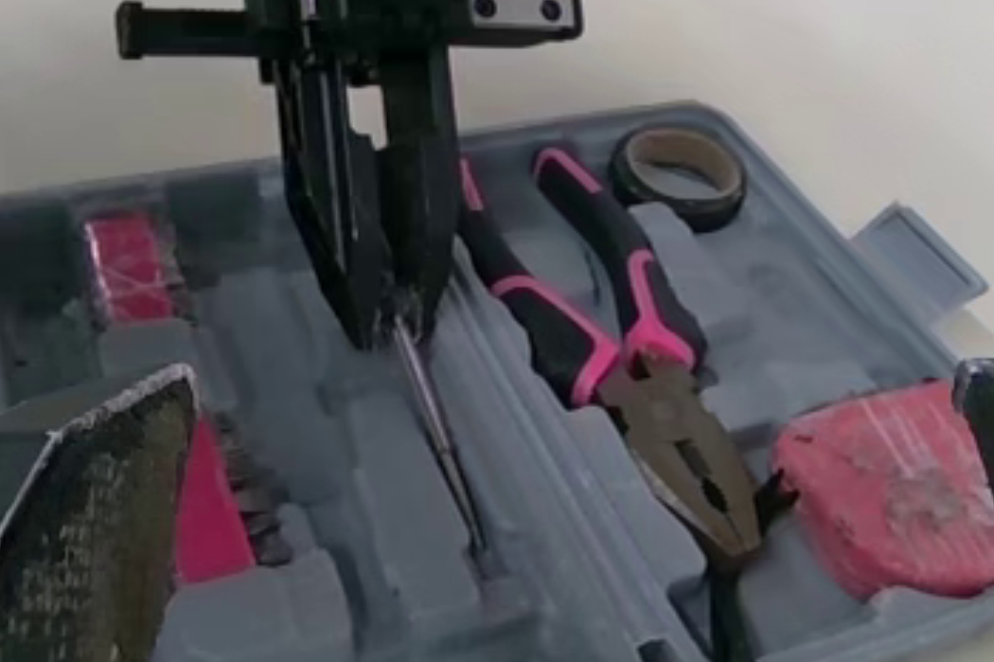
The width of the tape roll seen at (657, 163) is 0.041 metres.
